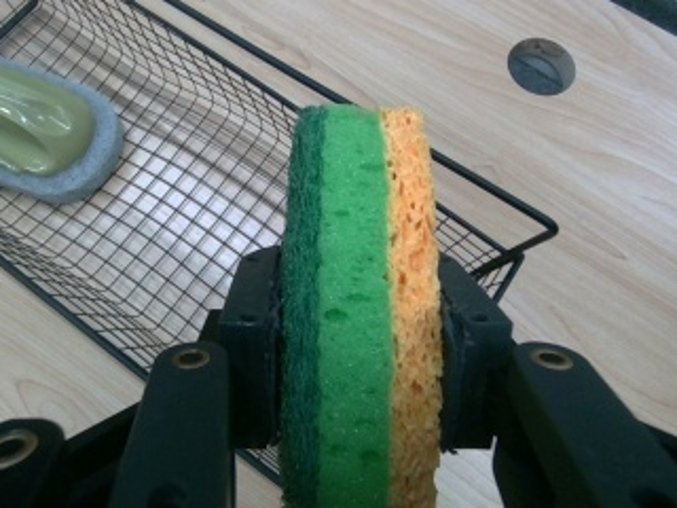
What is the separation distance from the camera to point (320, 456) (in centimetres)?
6.9

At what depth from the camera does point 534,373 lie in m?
0.070

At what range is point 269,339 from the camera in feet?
0.252

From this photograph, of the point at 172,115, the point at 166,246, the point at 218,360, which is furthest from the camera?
the point at 172,115

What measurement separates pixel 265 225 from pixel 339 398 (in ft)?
0.753

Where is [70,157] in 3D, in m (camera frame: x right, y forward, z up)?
(-0.162, 0.267, 0.058)

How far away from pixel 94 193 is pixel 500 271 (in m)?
0.265

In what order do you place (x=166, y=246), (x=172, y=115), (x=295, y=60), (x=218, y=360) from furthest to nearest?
(x=295, y=60), (x=172, y=115), (x=166, y=246), (x=218, y=360)

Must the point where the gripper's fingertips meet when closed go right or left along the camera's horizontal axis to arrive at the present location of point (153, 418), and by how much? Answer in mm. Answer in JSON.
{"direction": "left", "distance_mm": 24}

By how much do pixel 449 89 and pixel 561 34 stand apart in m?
0.100

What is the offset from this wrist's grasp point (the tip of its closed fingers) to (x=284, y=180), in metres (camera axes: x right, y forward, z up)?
(-0.037, 0.189, 0.055)

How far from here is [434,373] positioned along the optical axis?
7.5 cm

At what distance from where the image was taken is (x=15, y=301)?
0.877 ft

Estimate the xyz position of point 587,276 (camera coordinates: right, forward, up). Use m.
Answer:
(0.156, 0.301, -0.014)

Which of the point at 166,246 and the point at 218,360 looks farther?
the point at 166,246

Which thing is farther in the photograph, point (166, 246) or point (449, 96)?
point (449, 96)

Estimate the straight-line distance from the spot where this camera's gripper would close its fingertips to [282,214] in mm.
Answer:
189

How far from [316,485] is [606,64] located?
1.255 feet

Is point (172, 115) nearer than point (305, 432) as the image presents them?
No

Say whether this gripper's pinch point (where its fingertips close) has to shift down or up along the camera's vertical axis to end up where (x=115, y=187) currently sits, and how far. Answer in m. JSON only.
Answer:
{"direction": "up", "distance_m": 0.050}

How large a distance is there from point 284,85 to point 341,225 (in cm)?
27.1

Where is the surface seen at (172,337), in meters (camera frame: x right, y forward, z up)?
(-0.099, 0.267, -0.050)

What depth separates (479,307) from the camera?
82 mm

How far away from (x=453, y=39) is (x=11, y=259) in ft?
1.107

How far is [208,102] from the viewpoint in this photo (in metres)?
0.313

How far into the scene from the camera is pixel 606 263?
0.305 m

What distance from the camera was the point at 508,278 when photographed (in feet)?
0.705
